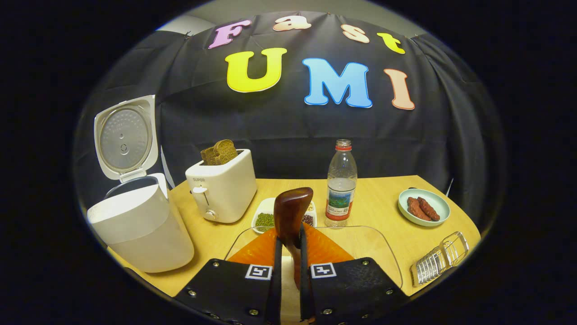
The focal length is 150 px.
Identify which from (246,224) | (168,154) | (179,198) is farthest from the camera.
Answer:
(168,154)

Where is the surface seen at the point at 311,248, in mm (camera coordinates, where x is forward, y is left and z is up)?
(90, -16, -71)

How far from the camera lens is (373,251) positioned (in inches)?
8.65

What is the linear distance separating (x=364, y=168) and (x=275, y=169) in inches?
18.35

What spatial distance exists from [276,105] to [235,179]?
18.59 inches

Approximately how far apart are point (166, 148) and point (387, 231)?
1273 mm

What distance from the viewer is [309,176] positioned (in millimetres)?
736

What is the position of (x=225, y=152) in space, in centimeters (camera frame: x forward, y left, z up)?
(36.7, 17.3, 3.7)

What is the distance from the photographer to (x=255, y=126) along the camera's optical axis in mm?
678

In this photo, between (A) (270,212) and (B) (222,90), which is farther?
(B) (222,90)

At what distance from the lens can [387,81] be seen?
531mm

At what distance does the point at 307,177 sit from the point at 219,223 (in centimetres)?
50.2

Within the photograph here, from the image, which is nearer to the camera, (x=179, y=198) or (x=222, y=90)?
(x=179, y=198)

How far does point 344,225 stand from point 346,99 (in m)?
0.619

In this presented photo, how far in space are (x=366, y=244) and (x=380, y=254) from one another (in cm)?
4.7

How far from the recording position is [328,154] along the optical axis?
2.267ft

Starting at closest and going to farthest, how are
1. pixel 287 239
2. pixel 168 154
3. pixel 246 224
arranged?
pixel 287 239 → pixel 246 224 → pixel 168 154

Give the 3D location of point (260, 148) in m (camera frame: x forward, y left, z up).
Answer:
(0.712, 0.142, 0.091)

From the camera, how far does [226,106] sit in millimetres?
648

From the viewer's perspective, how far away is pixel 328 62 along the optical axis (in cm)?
54.3

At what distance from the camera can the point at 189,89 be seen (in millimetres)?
613

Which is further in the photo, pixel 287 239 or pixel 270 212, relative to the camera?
pixel 270 212

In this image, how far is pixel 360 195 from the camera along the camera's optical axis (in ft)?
1.505
